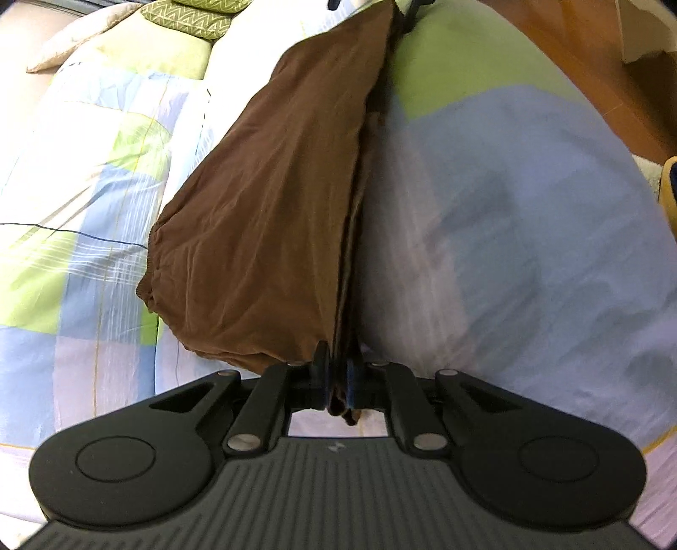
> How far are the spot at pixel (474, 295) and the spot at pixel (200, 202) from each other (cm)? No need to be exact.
~30 cm
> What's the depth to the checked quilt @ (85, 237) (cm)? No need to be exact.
~40 cm
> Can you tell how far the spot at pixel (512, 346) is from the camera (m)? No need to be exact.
~0.10 m
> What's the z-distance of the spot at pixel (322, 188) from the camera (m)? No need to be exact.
~0.16 m
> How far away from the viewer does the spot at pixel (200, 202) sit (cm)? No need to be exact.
~31 cm
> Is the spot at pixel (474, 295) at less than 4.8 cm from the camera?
nope
